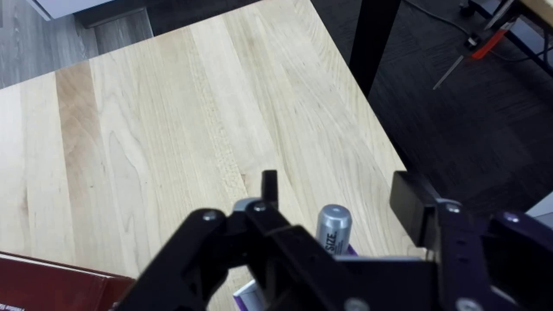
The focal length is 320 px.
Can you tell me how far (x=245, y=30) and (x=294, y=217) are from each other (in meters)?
0.232

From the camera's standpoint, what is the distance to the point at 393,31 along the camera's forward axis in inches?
56.67

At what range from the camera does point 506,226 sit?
0.112 metres

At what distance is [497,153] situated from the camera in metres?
1.195

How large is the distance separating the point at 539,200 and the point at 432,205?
1324mm

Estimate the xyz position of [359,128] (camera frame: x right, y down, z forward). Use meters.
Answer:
(0.082, -0.028, 0.322)

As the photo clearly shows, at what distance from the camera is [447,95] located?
1.299m

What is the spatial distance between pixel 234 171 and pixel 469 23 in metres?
1.545

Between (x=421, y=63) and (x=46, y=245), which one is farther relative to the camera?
(x=421, y=63)

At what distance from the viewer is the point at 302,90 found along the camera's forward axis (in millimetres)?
343

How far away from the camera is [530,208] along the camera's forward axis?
1.110m

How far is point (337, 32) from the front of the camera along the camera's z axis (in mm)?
1454

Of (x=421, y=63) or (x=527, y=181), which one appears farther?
(x=421, y=63)

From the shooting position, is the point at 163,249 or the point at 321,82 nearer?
the point at 163,249

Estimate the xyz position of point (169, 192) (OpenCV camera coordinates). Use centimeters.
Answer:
(-10.7, 3.6, 31.2)

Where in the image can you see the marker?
(334, 228)

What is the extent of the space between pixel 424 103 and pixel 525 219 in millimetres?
1308

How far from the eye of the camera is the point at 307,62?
1.166ft
